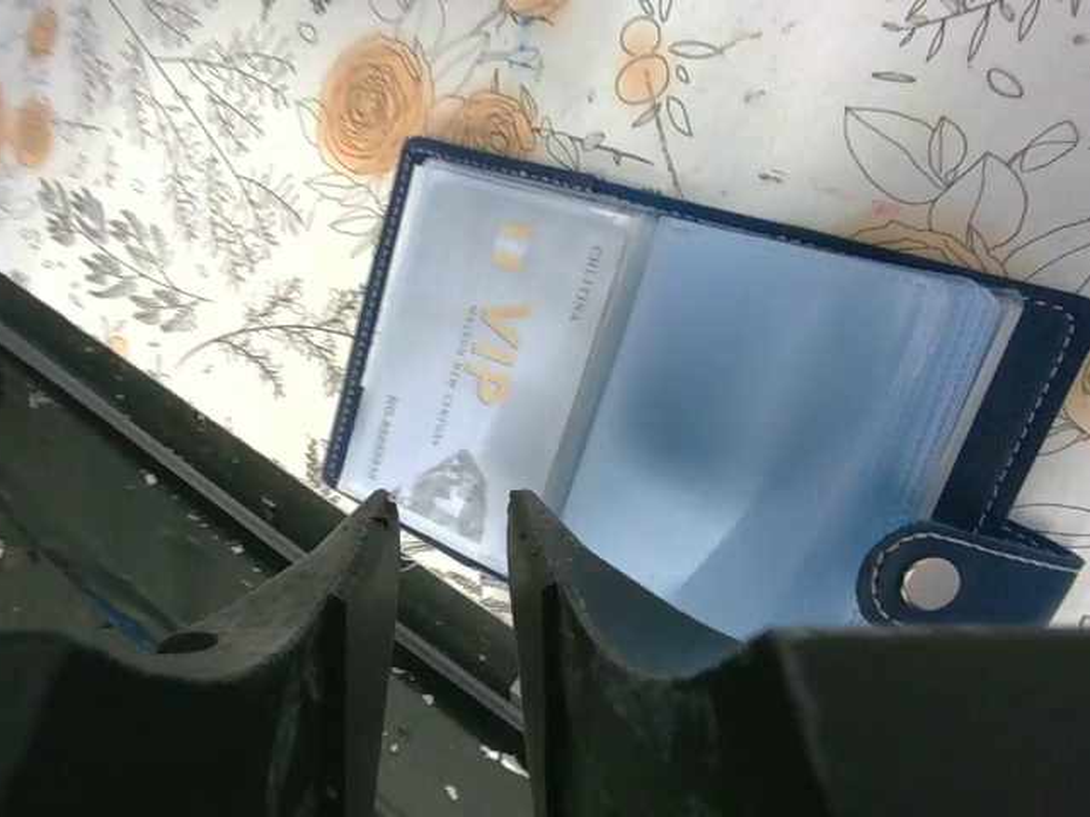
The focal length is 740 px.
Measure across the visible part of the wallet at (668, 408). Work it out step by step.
Real span ≈ 15.4 cm
Opposite edges: (357, 332), (1015, 493)
Apparent span = √((1015 − 357)² + (493 − 332)²) = 677 px
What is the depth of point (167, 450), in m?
0.27
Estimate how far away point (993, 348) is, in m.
0.13
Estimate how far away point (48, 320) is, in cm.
30.3
